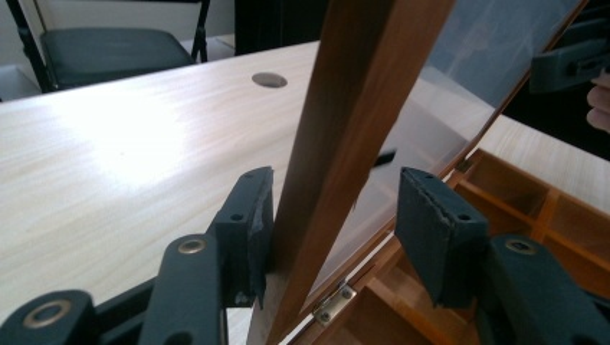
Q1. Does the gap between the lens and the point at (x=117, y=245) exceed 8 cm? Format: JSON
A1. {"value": true}

